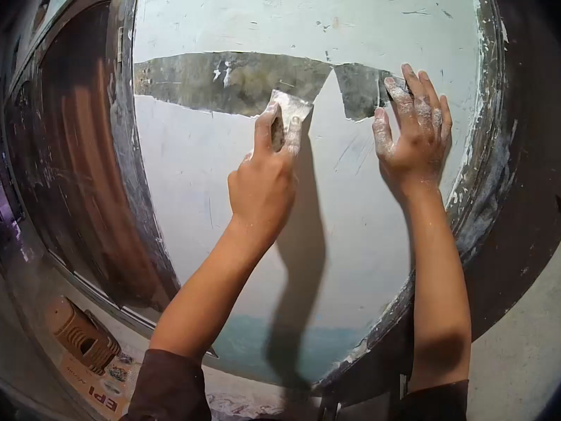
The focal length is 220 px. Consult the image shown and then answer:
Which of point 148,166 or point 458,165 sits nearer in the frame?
point 458,165

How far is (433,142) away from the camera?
0.212 meters

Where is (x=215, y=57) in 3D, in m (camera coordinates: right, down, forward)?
(-0.092, -0.222, 0.244)

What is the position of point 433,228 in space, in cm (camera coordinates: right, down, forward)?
(19.1, 2.1, 22.0)

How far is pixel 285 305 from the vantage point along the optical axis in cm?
51.6

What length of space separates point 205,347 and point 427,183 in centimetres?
38.2

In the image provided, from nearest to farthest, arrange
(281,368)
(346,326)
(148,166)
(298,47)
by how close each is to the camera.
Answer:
(298,47)
(148,166)
(346,326)
(281,368)

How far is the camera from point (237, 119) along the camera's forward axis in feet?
0.967

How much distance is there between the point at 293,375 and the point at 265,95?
46.13 inches

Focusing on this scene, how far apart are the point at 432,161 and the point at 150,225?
1.947ft

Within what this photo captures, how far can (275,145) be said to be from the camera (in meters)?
0.275

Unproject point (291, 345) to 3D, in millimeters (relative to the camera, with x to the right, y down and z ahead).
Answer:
(40, 462, 638)

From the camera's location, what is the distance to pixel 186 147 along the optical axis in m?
0.333

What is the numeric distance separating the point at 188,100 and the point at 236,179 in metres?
0.169

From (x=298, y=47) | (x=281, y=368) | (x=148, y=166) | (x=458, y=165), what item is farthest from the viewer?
(x=281, y=368)

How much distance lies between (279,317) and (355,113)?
1.750ft

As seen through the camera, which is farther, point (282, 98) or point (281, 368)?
point (281, 368)

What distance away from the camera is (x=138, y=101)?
298 millimetres

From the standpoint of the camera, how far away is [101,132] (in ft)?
2.221

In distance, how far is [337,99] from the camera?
0.825 ft

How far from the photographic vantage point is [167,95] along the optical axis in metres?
0.287

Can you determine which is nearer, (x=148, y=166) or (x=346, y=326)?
(x=148, y=166)

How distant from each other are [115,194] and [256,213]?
39.44 inches
